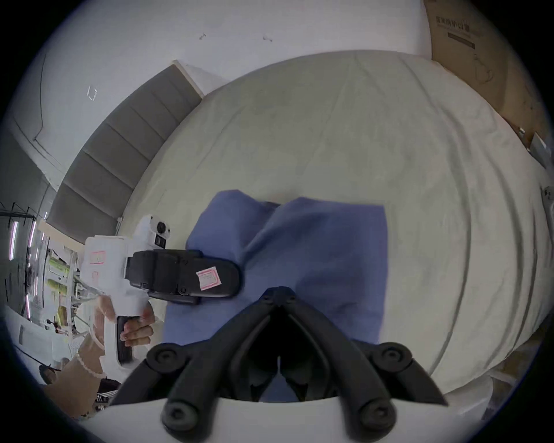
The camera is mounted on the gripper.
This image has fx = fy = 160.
The range from the camera to point column 211, row 127 is 422 mm.
The distance of point column 214, row 84 from point column 353, row 287 is about 1283 mm.
Comparing point column 214, row 84 with point column 201, row 281, the nearer to the camera is point column 201, row 281.
Between point column 353, row 287 and point column 188, row 110, the greater distance from the camera belongs to point column 188, row 110.
